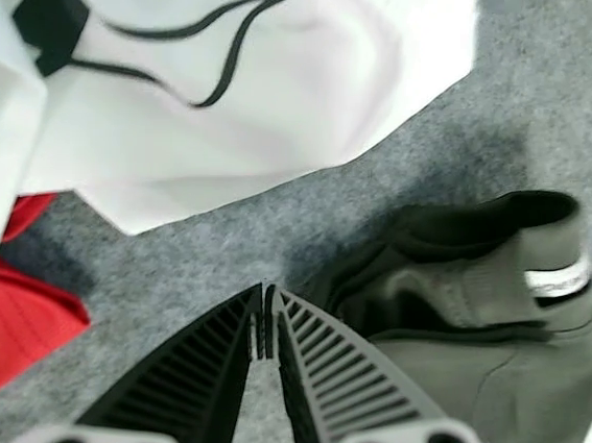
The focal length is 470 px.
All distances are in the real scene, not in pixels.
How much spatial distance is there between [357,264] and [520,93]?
0.10 metres

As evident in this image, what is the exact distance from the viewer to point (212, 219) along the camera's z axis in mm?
151

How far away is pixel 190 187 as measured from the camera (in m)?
0.14

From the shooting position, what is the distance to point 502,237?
0.560 feet

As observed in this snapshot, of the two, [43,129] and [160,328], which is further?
[160,328]

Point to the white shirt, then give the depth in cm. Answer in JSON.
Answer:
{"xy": [267, 95], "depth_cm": 12.6}

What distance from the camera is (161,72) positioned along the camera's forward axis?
111 mm

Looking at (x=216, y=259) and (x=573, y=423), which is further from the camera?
(x=573, y=423)

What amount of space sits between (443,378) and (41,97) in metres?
0.15

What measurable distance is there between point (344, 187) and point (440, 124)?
0.153ft

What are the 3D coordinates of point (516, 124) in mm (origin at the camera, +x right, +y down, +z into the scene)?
(89, -39, 194)

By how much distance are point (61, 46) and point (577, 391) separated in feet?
0.74

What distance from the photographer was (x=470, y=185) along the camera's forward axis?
7.39 inches

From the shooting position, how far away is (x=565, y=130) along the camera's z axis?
0.20m

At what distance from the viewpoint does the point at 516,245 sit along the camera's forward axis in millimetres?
143

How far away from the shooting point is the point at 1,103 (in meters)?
0.10

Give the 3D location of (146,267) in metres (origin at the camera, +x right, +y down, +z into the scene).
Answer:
(-0.046, 0.014, 0.145)

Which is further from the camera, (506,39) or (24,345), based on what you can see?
(506,39)
